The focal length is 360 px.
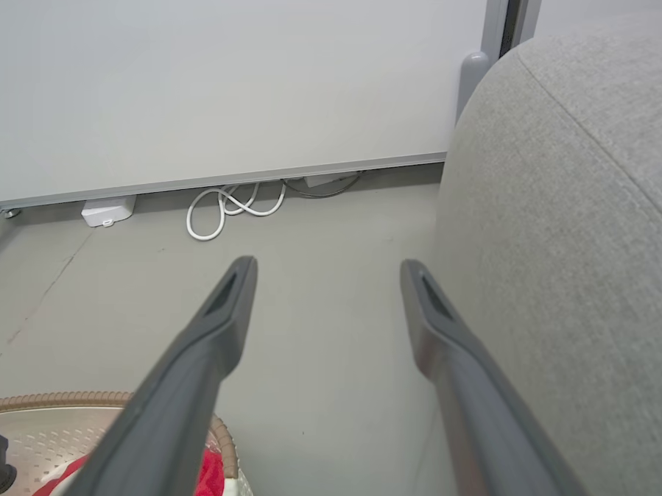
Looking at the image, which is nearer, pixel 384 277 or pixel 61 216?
pixel 384 277

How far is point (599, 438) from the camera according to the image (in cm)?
12.4

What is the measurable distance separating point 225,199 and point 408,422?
21.94 inches

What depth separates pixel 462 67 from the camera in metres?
0.545

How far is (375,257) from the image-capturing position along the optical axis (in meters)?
0.598

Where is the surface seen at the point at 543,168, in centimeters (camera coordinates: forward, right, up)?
(19.1, 11.3, 4.3)

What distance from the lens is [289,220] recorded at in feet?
2.269

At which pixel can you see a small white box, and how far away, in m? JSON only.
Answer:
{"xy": [109, 208], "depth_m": 0.742}

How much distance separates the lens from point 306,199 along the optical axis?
73.4 centimetres

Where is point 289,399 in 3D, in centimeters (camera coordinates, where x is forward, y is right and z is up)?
(44.5, -5.2, -18.9)

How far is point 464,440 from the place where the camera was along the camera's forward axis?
6.3 cm

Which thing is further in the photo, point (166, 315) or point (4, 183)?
point (4, 183)

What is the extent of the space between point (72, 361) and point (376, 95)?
2.022ft

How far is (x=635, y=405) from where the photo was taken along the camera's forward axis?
11.4cm

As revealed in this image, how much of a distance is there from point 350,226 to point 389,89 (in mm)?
236

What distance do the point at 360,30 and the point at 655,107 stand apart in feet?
1.441

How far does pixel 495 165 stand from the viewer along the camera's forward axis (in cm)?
23.6

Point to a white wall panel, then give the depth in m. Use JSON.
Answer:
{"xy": [195, 84], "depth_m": 0.565}

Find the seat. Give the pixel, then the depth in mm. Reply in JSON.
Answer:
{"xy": [637, 246], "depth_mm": 131}

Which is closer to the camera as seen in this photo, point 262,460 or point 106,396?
point 106,396

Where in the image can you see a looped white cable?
(231,208)
